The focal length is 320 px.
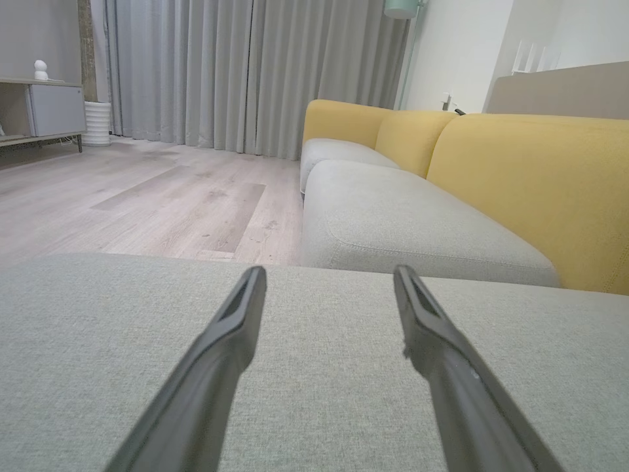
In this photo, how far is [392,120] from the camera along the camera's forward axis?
2357 millimetres

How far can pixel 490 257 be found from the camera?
671 mm

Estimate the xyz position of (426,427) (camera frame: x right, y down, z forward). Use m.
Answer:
(0.076, 0.131, 0.207)

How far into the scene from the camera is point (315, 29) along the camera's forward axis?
320.8 centimetres

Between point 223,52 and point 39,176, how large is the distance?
7.007 ft

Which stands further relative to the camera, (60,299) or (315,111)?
(315,111)

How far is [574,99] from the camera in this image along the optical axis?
1141mm

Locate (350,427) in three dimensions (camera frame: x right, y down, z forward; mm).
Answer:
(24, 125, 203)

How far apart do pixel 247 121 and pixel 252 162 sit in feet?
2.06

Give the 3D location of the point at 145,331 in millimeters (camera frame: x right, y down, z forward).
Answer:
(-142, 80, 269)

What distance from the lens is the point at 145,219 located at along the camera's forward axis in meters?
1.46

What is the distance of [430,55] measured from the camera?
2582mm

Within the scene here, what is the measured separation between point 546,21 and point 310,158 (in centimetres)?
140.9

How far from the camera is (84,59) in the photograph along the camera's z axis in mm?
2611

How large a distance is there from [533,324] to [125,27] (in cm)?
402.2

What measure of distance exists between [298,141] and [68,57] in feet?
6.80

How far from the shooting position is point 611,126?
71.6cm

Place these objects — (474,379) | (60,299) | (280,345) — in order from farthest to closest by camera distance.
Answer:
(60,299) → (280,345) → (474,379)

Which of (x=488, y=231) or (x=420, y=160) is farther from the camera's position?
(x=420, y=160)

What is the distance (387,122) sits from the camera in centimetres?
249.4

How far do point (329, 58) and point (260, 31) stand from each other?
71.8 cm

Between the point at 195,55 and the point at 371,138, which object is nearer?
the point at 371,138

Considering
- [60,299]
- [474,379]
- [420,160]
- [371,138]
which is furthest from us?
[371,138]
